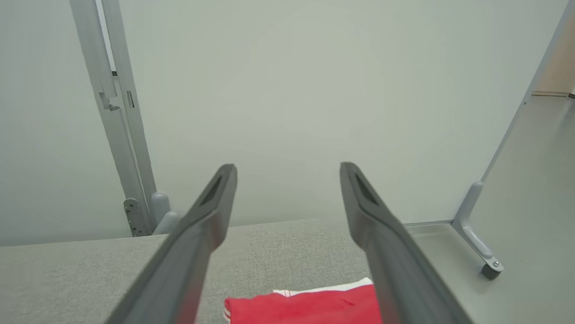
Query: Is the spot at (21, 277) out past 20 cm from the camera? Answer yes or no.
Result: yes
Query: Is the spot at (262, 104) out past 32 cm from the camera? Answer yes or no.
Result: yes
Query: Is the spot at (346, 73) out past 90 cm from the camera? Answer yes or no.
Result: no
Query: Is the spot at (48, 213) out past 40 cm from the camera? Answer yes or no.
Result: yes
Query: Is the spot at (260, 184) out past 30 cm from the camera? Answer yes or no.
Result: yes
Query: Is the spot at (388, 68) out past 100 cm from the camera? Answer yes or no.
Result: no
